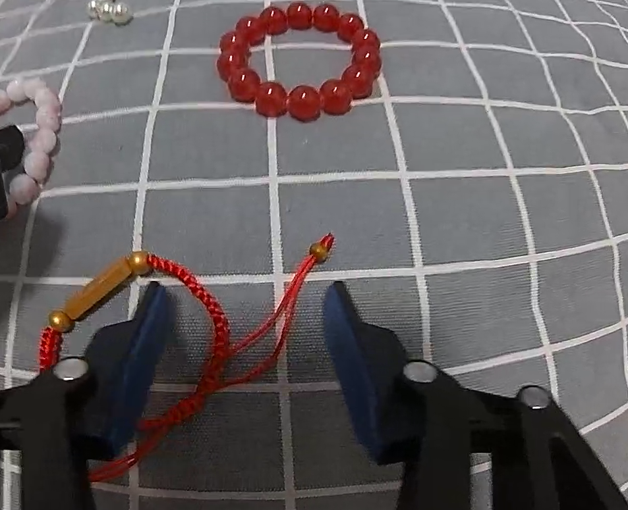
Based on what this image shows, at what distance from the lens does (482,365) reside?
0.13 meters

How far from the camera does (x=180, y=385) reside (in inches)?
4.79

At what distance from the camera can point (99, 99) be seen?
6.06 inches

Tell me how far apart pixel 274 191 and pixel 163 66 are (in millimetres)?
84

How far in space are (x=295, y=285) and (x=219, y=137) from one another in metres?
0.07

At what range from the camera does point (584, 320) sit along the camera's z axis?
0.14m

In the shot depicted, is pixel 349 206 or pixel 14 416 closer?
pixel 14 416

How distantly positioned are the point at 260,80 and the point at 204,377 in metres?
0.12

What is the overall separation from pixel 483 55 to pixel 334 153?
0.342 feet

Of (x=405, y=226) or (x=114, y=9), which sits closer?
(x=405, y=226)

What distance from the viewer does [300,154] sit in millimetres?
152

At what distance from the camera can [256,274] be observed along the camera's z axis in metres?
0.14

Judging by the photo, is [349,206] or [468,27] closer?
[349,206]

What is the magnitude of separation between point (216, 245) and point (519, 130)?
142mm

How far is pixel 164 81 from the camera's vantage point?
159mm

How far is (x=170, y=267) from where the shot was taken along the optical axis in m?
0.12

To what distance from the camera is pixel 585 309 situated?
140 millimetres

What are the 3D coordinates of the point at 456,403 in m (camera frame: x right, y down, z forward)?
(0.030, 0.031, 0.076)

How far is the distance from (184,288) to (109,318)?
0.03m

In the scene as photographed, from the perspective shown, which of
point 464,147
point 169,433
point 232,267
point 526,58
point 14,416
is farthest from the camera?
point 526,58

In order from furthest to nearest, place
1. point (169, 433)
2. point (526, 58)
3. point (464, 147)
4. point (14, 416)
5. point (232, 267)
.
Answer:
point (526, 58) > point (464, 147) > point (232, 267) > point (169, 433) > point (14, 416)

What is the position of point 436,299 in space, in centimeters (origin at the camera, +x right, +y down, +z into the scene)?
(4.3, 1.6, 13.8)

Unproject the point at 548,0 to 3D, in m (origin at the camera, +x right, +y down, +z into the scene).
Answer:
(0.171, -0.162, 0.204)
